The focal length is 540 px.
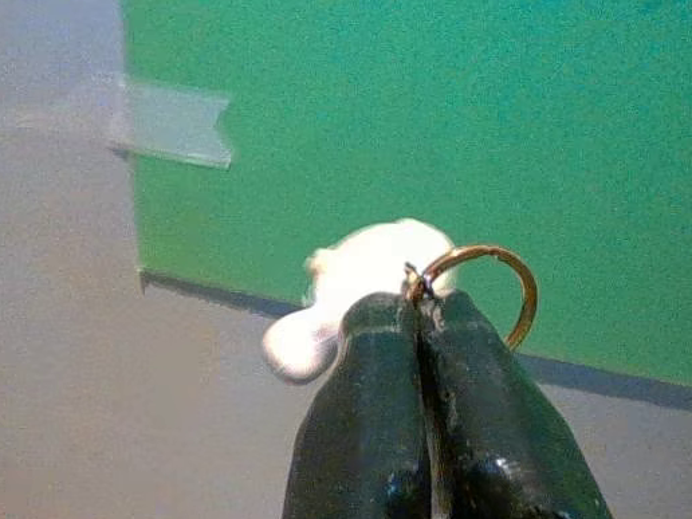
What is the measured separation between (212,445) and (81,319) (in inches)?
7.11

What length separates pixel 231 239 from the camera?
1.371 feet

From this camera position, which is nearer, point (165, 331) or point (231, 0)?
point (231, 0)

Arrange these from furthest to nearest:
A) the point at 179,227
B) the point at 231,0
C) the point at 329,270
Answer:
the point at 179,227 → the point at 231,0 → the point at 329,270

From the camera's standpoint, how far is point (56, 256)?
18.68 inches

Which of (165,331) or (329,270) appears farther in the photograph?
(165,331)

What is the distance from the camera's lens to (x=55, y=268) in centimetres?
48.2

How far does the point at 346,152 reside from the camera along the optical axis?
1.184ft

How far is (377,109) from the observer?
1.123ft

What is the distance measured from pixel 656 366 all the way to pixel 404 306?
0.390 m

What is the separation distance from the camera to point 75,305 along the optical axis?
50.2 centimetres

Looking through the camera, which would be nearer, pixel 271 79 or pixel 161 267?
pixel 271 79

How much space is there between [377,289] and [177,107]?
1.030ft

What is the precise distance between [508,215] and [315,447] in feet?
1.052

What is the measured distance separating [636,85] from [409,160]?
0.138 metres

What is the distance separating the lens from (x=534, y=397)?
68 mm

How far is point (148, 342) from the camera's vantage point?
0.508 meters

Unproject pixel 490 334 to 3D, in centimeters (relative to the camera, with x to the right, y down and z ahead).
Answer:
(2.1, 1.1, 7.8)

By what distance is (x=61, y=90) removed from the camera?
392 millimetres

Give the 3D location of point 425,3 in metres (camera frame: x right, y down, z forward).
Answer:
(0.045, -0.144, 0.307)

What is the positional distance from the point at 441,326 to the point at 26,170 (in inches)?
17.42

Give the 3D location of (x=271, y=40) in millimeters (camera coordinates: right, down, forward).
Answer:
(-45, -133, 336)

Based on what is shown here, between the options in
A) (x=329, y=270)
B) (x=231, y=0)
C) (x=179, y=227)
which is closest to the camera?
(x=329, y=270)
